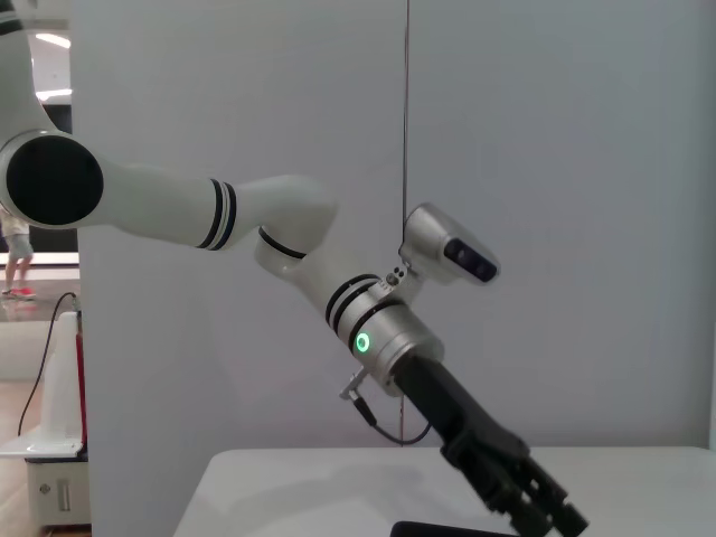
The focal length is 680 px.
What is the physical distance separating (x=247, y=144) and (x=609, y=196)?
409 millimetres

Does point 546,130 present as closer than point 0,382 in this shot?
Yes

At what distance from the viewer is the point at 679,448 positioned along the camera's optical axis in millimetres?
762

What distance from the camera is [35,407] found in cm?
210.8

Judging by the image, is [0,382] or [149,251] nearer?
[149,251]

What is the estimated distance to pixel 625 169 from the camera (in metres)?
0.766

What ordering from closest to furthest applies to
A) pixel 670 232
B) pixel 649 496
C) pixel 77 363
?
pixel 649 496 → pixel 670 232 → pixel 77 363

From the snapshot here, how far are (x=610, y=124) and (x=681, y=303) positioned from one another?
220 millimetres

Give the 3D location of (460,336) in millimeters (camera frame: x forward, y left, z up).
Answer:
(781, -110, -76)

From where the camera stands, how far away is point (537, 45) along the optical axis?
0.746 metres

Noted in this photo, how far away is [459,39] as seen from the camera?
743 millimetres

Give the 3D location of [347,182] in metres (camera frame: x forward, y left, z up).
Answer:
(0.758, 0.020, 0.098)

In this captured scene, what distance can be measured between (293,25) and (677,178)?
459mm

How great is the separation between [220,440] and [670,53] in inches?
26.30

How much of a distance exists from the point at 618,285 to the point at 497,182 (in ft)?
0.600

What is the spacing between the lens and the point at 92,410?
2.603 feet

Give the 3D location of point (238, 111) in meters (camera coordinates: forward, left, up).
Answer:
(0.748, 0.139, 0.175)

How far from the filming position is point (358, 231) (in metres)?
0.764

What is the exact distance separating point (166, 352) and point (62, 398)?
1.195 metres

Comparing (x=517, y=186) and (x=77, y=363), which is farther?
(x=77, y=363)

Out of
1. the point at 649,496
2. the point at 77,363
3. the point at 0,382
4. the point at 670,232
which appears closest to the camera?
the point at 649,496

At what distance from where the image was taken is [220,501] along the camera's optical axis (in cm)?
62.3

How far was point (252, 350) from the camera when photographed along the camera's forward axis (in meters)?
0.779
